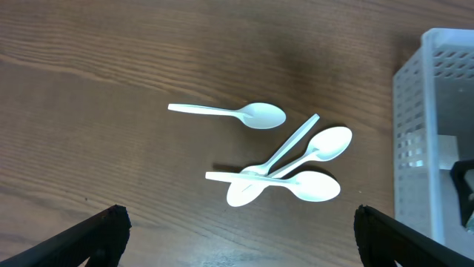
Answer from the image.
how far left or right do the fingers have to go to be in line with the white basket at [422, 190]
Around 18.2 cm to the right.
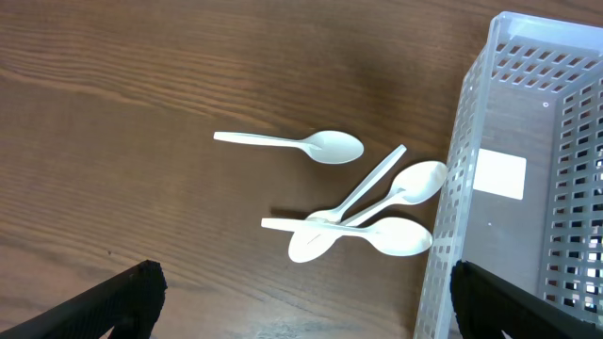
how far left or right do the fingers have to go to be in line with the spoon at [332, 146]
Around 3.1 cm to the right.
